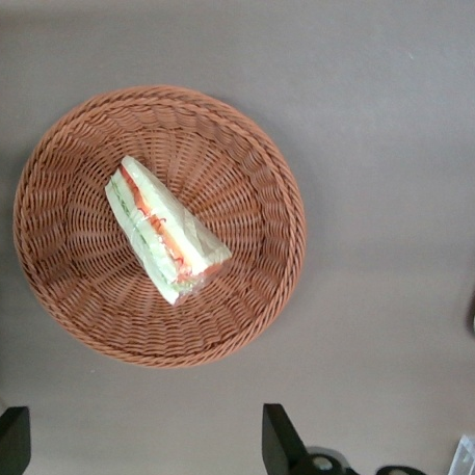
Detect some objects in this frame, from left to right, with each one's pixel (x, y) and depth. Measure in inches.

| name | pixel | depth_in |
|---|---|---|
| brown wicker basket | [73, 254] | 17.7 |
| wrapped sandwich | [177, 253] | 13.5 |

